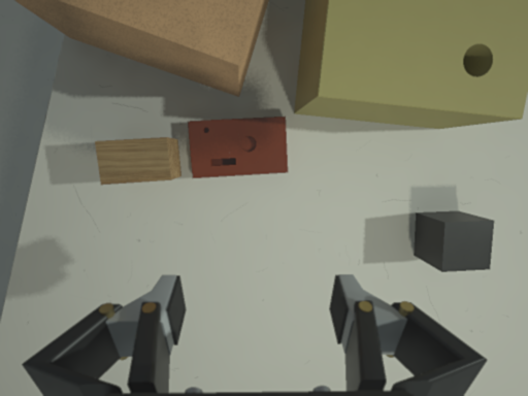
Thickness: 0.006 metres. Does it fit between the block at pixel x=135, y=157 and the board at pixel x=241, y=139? Yes.
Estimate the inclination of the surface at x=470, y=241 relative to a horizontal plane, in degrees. 0
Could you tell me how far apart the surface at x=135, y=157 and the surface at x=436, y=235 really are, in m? 0.236
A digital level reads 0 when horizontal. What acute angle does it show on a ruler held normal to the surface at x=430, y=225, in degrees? 0
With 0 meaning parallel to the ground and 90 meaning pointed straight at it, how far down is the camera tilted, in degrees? 81
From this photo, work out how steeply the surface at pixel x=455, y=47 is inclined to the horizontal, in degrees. 0
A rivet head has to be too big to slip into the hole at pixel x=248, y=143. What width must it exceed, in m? 0.013
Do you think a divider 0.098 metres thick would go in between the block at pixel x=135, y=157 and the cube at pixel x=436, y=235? Yes.
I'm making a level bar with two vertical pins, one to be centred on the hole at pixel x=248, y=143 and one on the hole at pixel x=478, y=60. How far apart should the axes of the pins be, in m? 0.140
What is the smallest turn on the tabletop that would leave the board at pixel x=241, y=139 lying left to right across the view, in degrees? 3
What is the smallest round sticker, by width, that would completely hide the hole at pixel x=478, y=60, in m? 0.019
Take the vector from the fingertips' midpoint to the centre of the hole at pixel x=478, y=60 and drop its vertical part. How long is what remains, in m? 0.174
